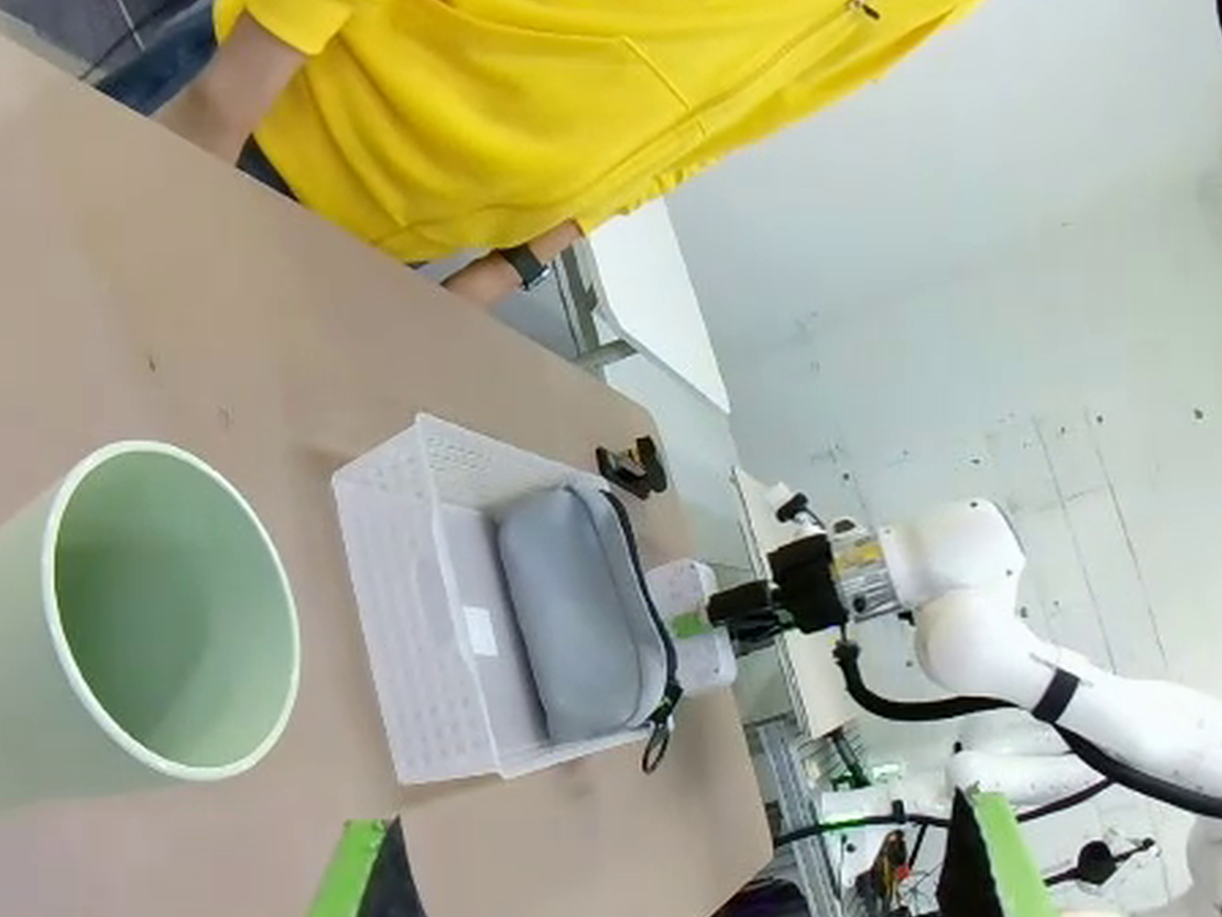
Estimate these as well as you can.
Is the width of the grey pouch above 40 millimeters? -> yes
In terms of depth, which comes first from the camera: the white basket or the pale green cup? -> the pale green cup
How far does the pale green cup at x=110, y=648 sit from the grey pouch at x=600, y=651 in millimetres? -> 426 millimeters
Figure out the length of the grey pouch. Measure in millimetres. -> 182 millimeters
